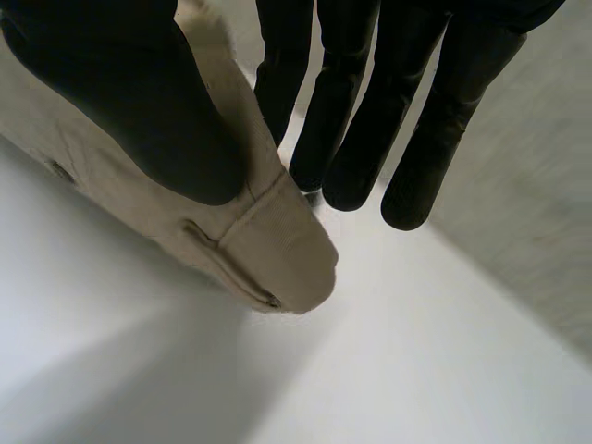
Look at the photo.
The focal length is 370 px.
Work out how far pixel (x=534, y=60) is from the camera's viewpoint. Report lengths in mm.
Around 566 millimetres

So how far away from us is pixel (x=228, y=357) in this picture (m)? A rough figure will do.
Around 0.24 metres

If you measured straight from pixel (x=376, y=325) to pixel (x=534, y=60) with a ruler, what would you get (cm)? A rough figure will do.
Around 50 centimetres

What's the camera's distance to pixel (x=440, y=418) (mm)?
Around 315 millimetres

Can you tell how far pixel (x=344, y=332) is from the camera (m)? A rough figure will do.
Around 0.33 metres

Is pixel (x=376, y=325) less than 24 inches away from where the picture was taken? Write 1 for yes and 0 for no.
1

